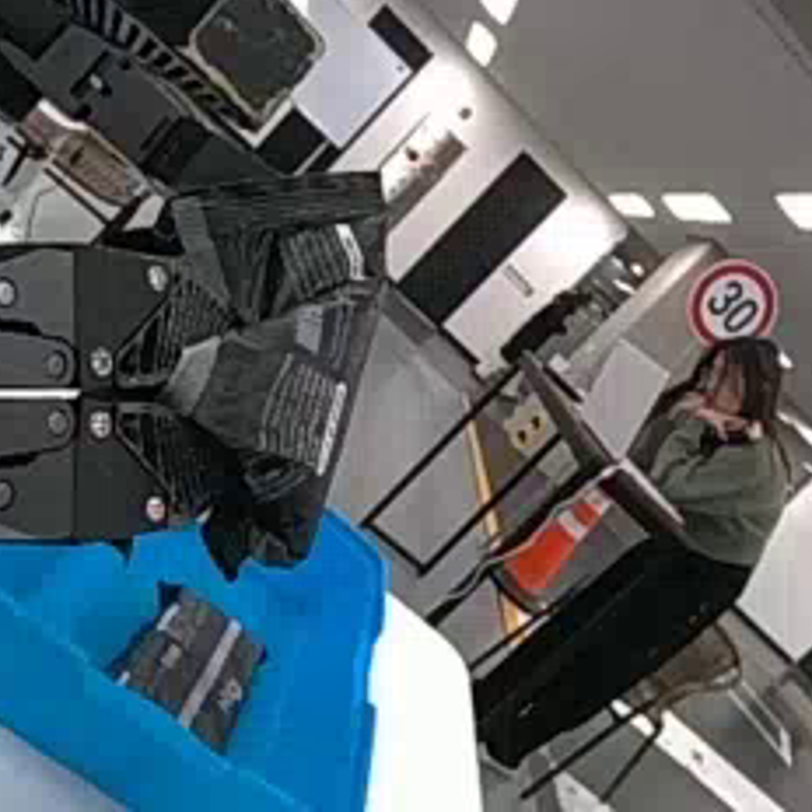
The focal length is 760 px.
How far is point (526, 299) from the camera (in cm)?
671.9
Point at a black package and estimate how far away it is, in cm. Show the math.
Pixel: (190, 663)
Edge pixels: (148, 631), (245, 699)
Span in the image = √((245 - 148)² + (699 - 631)²) = 118 px
True span ≈ 7.4 cm
Depth = focal length × true span / span in the image = 760 × 7.4 / 118 = 47.7 cm
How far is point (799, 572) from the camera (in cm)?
658.3
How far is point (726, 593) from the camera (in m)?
1.847
